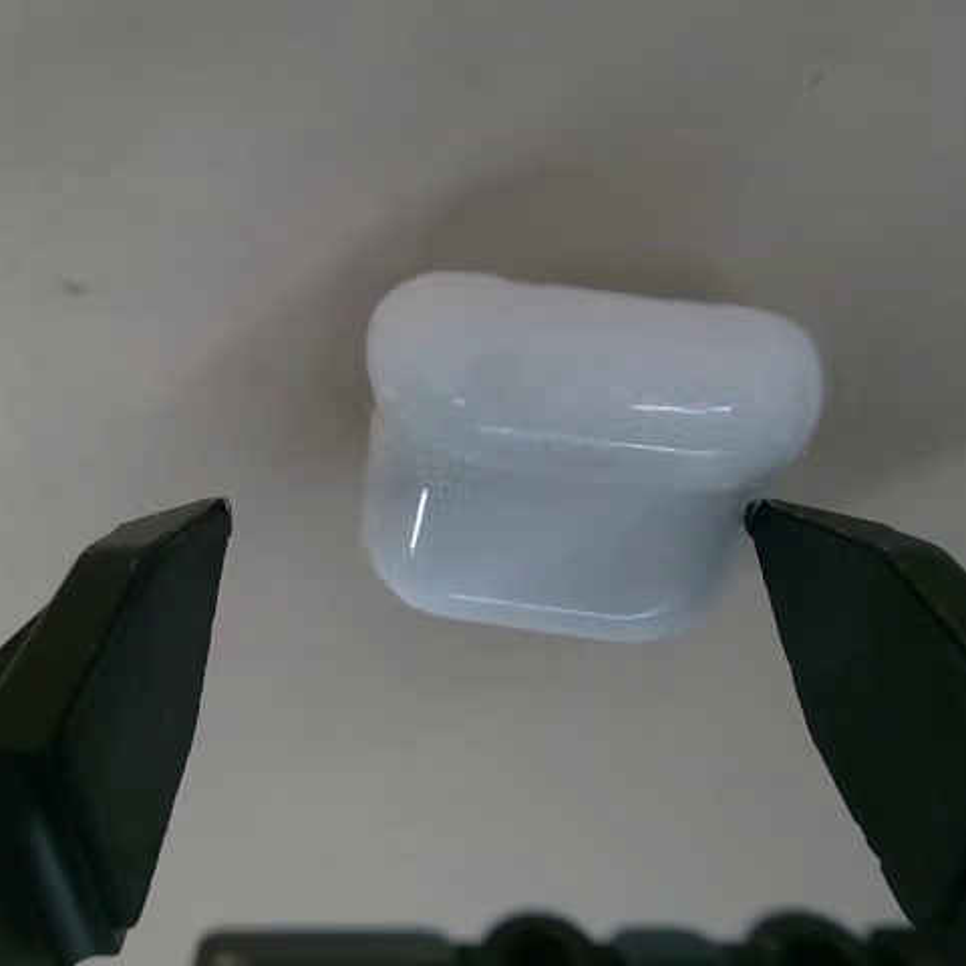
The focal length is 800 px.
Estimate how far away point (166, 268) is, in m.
0.10
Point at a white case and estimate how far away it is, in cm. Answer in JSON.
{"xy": [592, 455], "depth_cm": 8.8}
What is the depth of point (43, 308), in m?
0.11
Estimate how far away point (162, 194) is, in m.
0.10
